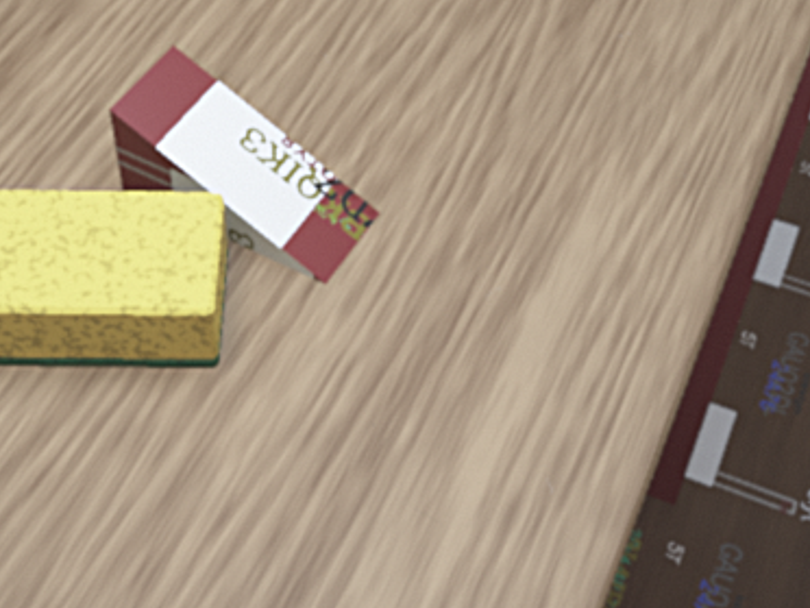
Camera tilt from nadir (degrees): 38
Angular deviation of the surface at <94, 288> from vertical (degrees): 90
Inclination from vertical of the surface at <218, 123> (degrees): 64
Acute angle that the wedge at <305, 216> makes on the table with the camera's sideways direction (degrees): 29
